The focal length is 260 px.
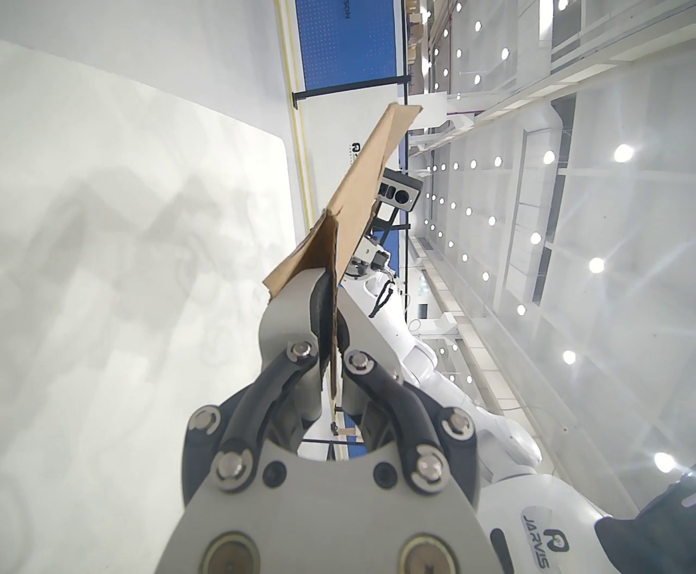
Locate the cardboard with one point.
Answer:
[353, 185]

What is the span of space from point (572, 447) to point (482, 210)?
447.9 cm

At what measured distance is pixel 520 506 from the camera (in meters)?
0.378

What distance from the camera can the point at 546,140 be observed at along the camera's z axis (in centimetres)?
381.4

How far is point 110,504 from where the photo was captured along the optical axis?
18.7 centimetres

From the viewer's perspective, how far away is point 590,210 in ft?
10.574

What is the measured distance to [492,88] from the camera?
173.52 inches

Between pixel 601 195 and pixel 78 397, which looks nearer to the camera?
pixel 78 397

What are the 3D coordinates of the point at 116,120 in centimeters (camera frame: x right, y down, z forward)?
(-17.8, -14.0, 20.0)

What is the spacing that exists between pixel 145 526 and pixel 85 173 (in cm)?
30.7

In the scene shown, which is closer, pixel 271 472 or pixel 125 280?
pixel 271 472

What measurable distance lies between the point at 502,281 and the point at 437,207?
2.769m

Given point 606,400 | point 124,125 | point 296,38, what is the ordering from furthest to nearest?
1. point 606,400
2. point 296,38
3. point 124,125

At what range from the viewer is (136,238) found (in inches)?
8.84

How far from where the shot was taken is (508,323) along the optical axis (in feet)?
15.958

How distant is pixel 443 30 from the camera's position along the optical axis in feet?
16.507

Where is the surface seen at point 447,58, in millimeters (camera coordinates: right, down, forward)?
(2460, -4988, 5259)

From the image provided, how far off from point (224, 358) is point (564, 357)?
489.6cm
